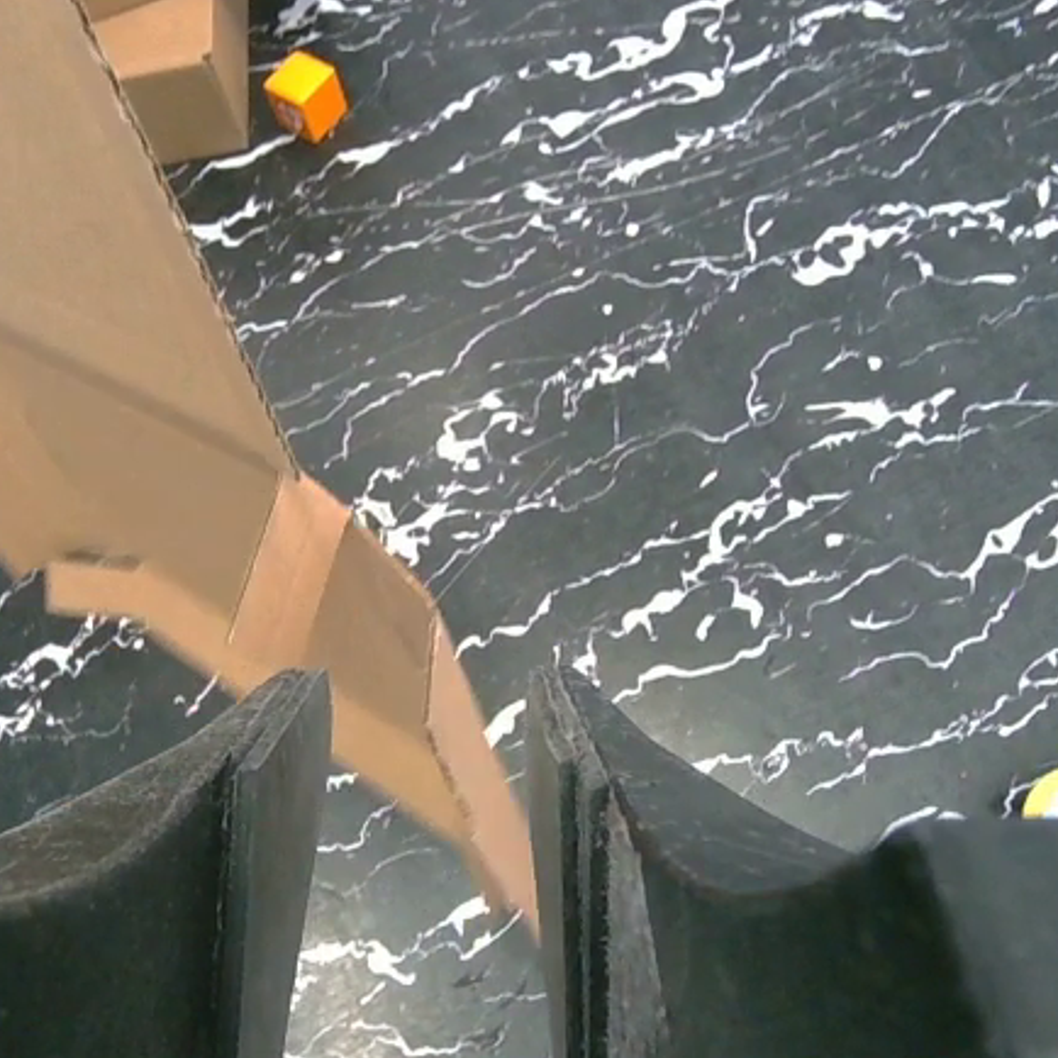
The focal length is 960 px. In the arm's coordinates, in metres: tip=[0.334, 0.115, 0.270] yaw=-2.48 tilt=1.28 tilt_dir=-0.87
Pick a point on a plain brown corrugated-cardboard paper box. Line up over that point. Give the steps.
Plain brown corrugated-cardboard paper box: pixel (40, 244)
Spot straight below the gripper: (531, 865)
Gap right in the picture ≈ -0.081 m
Gap up in the picture ≈ 0.098 m
Picture right, in the arm's axes = (cos(yaw), sin(yaw)) = (cos(-2.48), sin(-2.48)) = (-0.789, -0.614)
Picture up, in the arm's axes = (-sin(yaw), cos(yaw)) = (0.614, -0.789)
Move = gap right * picture right + gap up * picture up = -0.081 * (-0.789, -0.614) + 0.098 * (0.614, -0.789) = (0.124, -0.028) m
New position = tip + move = (0.334, 0.115) + (0.124, -0.028) = (0.458, 0.087) m
Length of the move = sqrt(0.124^2 + (-0.028)^2) = 0.127 m
Lined up to begin with (within 0.02 m)? 0.127 >= 0.02, so no
